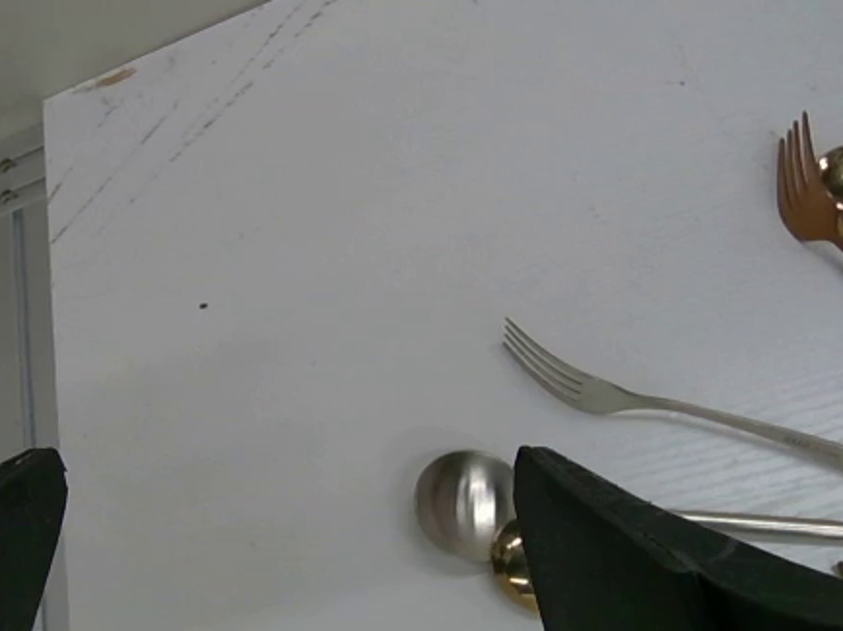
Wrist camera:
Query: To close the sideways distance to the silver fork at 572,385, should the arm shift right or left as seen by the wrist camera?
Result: right
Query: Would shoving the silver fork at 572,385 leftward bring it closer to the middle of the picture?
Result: yes
